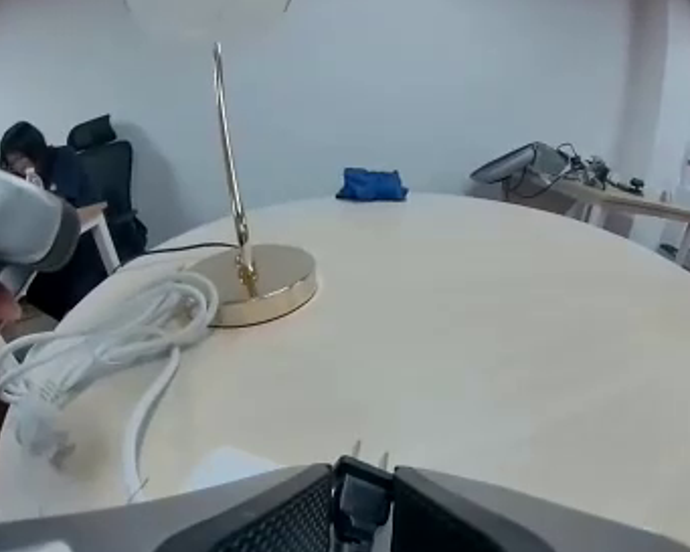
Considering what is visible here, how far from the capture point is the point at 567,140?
1732mm

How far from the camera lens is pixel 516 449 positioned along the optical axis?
0.464 feet

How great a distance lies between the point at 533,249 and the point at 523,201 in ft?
4.79

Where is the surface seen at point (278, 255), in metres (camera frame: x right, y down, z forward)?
(-0.075, -0.024, 0.346)

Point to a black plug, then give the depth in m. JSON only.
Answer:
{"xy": [351, 518], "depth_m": 0.087}

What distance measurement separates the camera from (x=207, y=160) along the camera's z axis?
5.069 feet

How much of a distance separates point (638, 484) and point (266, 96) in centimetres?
180.0

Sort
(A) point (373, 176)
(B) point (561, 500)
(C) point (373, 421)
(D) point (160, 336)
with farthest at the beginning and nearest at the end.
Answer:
1. (A) point (373, 176)
2. (D) point (160, 336)
3. (C) point (373, 421)
4. (B) point (561, 500)

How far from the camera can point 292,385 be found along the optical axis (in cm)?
20.3

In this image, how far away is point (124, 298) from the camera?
327mm

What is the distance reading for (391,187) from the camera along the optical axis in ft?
2.34

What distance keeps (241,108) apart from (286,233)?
130.5 cm

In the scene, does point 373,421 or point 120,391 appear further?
point 120,391

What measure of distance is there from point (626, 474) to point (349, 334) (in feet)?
0.73

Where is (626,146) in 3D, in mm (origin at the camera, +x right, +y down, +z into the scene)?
(2121, -1106, 1783)

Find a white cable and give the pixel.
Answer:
[104, 332]

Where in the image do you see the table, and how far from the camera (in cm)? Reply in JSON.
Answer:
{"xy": [589, 344], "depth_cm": 21.9}

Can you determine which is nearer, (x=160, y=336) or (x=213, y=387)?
(x=213, y=387)

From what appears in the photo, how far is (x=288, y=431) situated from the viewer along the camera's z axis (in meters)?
0.17

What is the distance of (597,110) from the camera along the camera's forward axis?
166.2 centimetres
